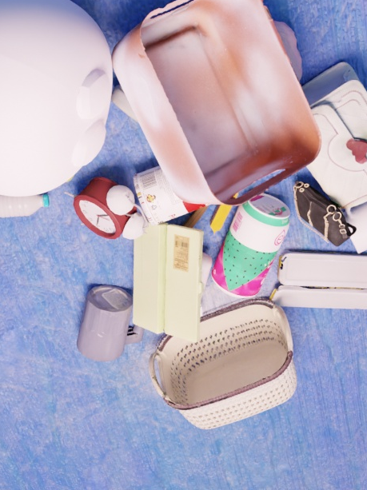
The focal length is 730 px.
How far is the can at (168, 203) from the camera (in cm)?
113.8
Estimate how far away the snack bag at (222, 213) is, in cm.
120.2
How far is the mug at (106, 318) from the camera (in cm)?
126.8
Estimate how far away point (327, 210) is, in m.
1.148
